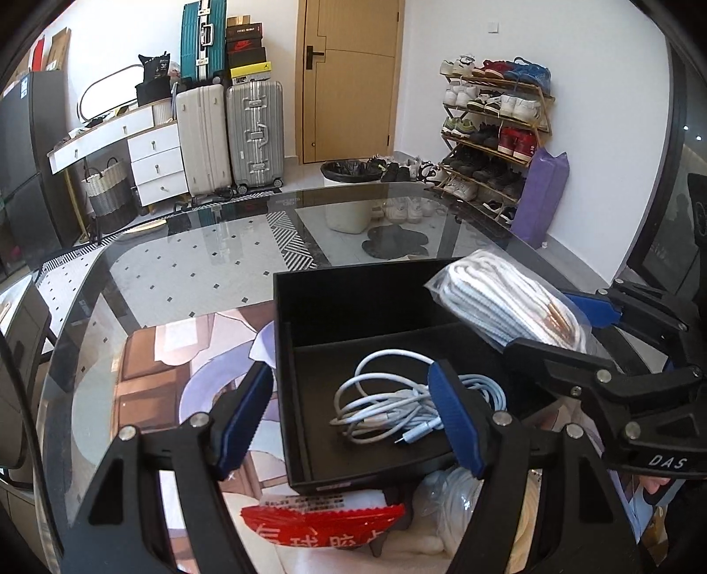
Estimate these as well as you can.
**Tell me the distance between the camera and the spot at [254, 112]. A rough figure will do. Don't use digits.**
One thousand two hundred sixty-eight millimetres

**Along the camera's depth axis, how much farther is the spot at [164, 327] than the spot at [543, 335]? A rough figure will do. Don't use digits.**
One hundred seven millimetres

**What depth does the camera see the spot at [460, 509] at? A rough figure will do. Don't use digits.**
One hundred millimetres

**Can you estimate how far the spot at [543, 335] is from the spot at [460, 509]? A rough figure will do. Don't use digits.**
Ninety-nine millimetres

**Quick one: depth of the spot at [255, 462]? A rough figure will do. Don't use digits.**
One hundred thirty-six millimetres

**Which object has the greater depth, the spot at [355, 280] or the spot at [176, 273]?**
The spot at [176, 273]

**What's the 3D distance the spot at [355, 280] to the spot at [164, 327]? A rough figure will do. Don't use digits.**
One hundred eighty-four millimetres

